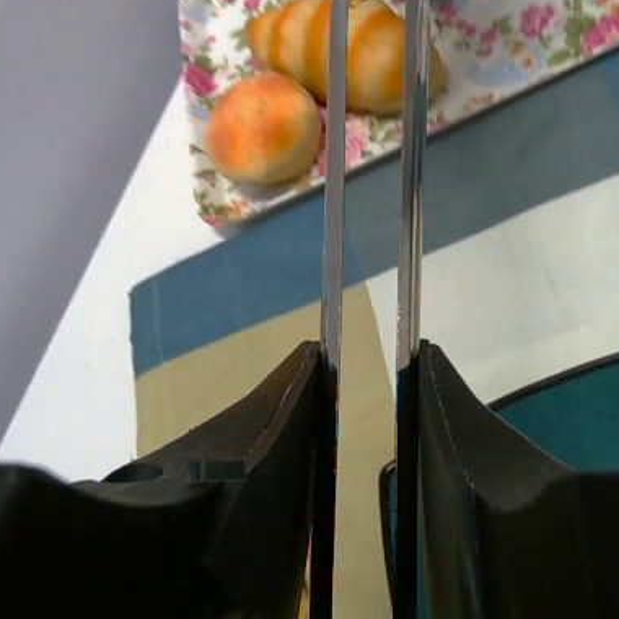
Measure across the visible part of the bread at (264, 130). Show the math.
Real size ≈ 6.2 cm
Endpoints: (264, 72), (264, 184)
Apparent size = 184 − 72 = 112 px
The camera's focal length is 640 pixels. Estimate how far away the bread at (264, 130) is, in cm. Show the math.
Distance = focal length × real size ÷ apparent size = 640 × 6.2 ÷ 112 = 35.4 cm
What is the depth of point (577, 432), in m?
0.23
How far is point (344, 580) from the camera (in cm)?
27.2
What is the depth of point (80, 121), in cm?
42.1
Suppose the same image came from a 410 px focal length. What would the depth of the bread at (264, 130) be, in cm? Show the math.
Distance = focal length × real size ÷ apparent size = 410 × 6.2 ÷ 112 = 22.7 cm
